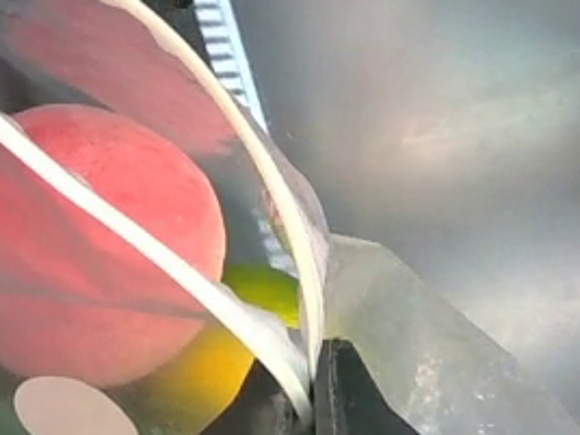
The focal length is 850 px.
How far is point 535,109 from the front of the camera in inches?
23.46

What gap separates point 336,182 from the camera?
50.8 centimetres

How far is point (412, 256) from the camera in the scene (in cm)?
51.5

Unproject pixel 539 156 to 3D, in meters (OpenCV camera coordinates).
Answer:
(0.173, -0.042, 0.584)

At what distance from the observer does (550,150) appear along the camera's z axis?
590 millimetres

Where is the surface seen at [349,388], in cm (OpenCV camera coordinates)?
(0.8, 2.3, 11.1)

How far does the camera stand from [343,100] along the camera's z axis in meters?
0.529

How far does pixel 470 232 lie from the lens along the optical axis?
538mm

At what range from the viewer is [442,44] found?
1.897ft

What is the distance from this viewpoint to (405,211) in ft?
1.716

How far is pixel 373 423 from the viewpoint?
0.098 metres
